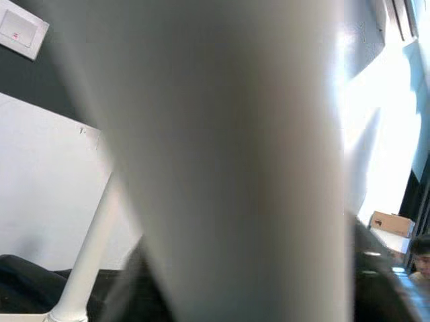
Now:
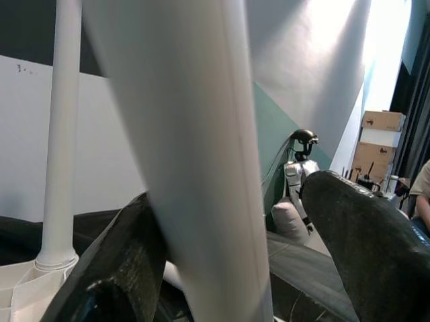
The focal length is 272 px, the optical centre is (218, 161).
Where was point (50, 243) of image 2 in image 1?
[69, 298]
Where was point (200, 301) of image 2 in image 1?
out of view
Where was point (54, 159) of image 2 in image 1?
[96, 220]
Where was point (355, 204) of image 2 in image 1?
on the gripper
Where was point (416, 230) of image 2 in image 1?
on the gripper
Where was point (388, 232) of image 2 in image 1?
on the gripper
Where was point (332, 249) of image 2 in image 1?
on the gripper
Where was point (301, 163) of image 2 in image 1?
hidden
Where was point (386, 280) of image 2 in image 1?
on the gripper
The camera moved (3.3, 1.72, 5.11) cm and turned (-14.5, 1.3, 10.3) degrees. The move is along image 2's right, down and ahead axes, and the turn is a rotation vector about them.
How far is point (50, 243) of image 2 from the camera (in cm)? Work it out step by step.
In image 1: (69, 298)
Lens distortion: small
Without the rotation = (69, 298) rotated by (14.5, -1.3, -10.3) degrees = (95, 243)
Parallax in x = 95 − 50 = 45 px
Pixels from centre = 95 − 218 = -123 px
Depth = (focal length × move right − pixels from centre × move ahead) / parallax = (272 × 3.3 − (-123) × 5.11) / 45 = (897.6 − (-628.53)) / 45 = 1526.13 / 45 = 33.9 cm
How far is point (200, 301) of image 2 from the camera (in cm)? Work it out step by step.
In image 1: out of view, so can't triangulate
Depth by eye ≈ 8.2 cm
